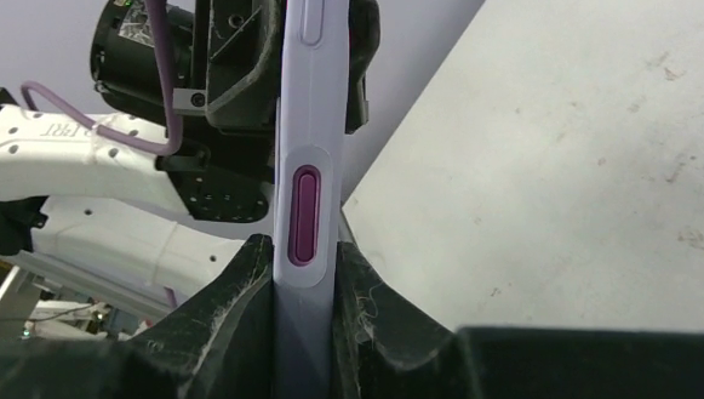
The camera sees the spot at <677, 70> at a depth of 38.8 centimetres.
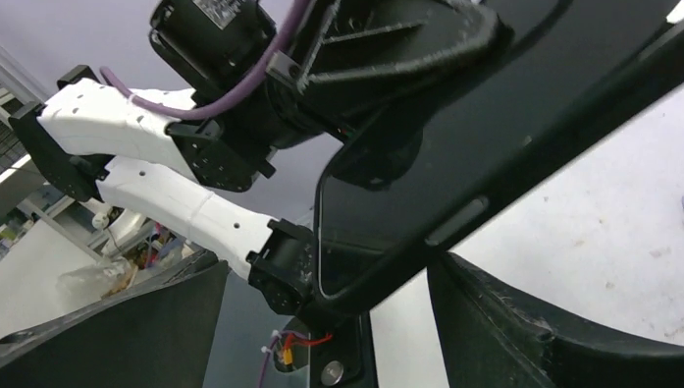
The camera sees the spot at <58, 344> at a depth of 6.6 centimetres.
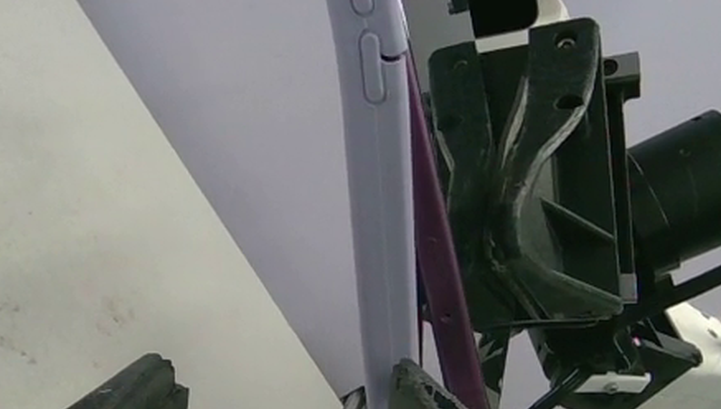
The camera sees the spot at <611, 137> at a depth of 26.1 centimetres.
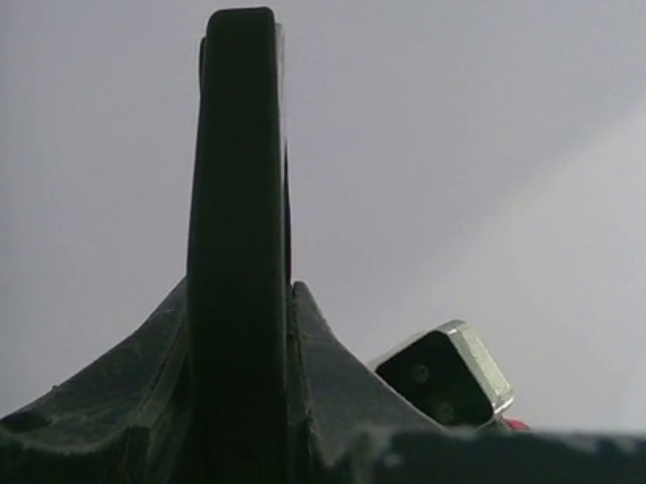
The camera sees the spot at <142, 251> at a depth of 79.6 centimetres.
